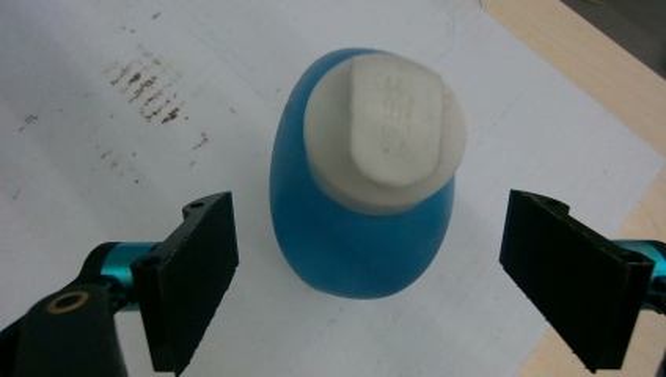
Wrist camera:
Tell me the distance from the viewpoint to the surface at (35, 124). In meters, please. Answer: Approximately 0.255 m
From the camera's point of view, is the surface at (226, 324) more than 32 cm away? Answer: No
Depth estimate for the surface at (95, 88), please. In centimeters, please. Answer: Approximately 26.5 cm
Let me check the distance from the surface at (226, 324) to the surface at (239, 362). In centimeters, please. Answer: Approximately 2.6 cm
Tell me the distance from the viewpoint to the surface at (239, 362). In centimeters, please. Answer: Approximately 22.6 cm
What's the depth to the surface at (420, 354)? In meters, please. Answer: Approximately 0.236 m
